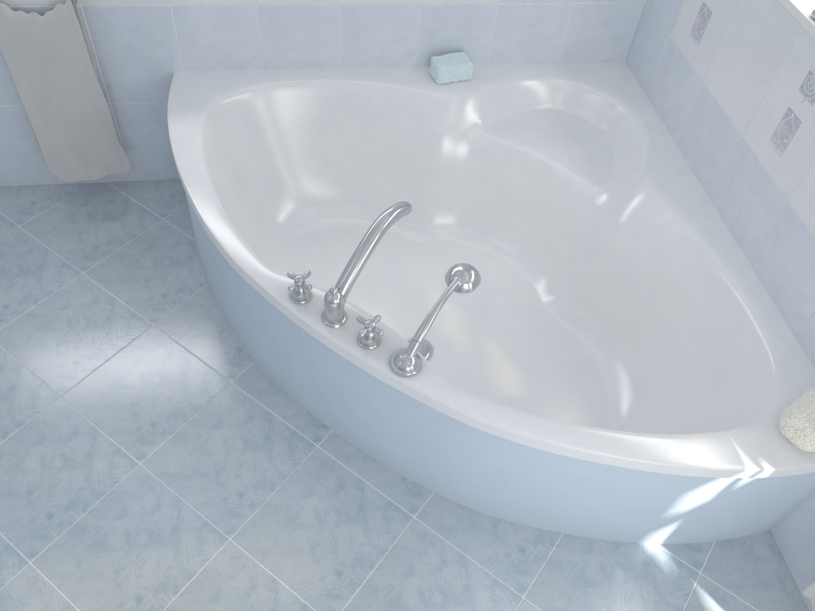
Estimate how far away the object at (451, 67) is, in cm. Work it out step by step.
Edge pixels: (429, 68), (472, 68)
Real size ≈ 14.4 cm
Apparent size = 472 − 429 = 43 px
Focal length ≈ 710 px
Depth = focal length × real size ÷ apparent size = 710 × 14.4 ÷ 43 = 237.8 cm
